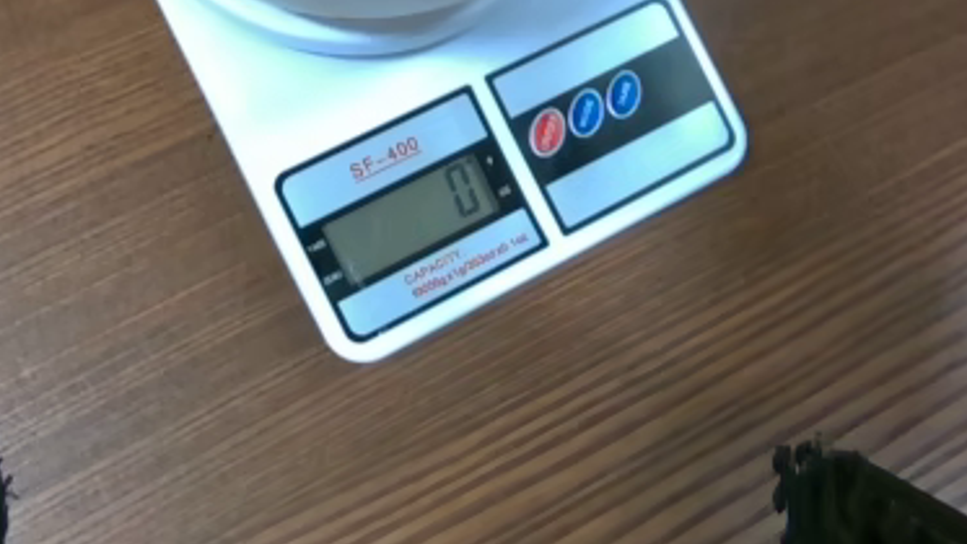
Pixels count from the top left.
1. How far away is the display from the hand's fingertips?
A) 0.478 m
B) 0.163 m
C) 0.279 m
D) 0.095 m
B
